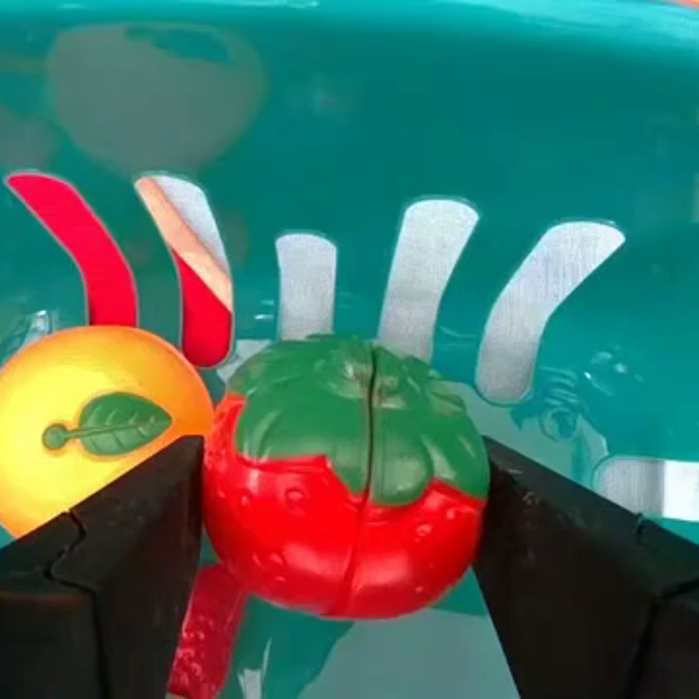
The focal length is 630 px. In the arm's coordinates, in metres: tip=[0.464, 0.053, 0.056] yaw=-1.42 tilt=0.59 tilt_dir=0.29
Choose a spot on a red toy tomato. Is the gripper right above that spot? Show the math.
Red toy tomato: pixel (344, 457)
Where the gripper would land: (337, 466)
Gap right in the picture ≈ 0.001 m
Gap up in the picture ≈ 0.000 m
Picture right, in the arm's axes = (cos(yaw), sin(yaw)) = (cos(-1.42), sin(-1.42)) = (0.150, -0.989)
Picture up, in the arm's axes = (-sin(yaw), cos(yaw)) = (0.989, 0.150)
Move = gap right · picture right + gap up · picture up = 0.001 · (0.150, -0.989) + 0.000 · (0.989, 0.150) = (0.000, -0.001) m
New position = tip + move = (0.464, 0.053) + (0.000, -0.001) = (0.464, 0.052) m
Distance to move = √(0.000² + (-0.001)²) = 0.001 m
Lined up (within 0.02 m)? 0.001 < 0.02, so yes
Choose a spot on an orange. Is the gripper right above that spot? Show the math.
Orange: pixel (94, 397)
Where the gripper would land: (337, 466)
Gap right in the picture ≈ -0.047 m
Gap up in the picture ≈ 0.014 m
Picture right, in the arm's axes = (cos(yaw), sin(yaw)) = (cos(-1.42), sin(-1.42)) = (0.150, -0.989)
Picture up, in the arm's axes = (-sin(yaw), cos(yaw)) = (0.989, 0.150)
Move = gap right · picture right + gap up · picture up = -0.047 · (0.150, -0.989) + 0.014 · (0.989, 0.150) = (0.007, 0.049) m
New position = tip + move = (0.464, 0.053) + (0.007, 0.049) = (0.471, 0.102) m
Distance to move = √(0.007² + 0.049²) = 0.049 m
Lined up (within 0.02 m)? 0.049 ≥ 0.02, so no
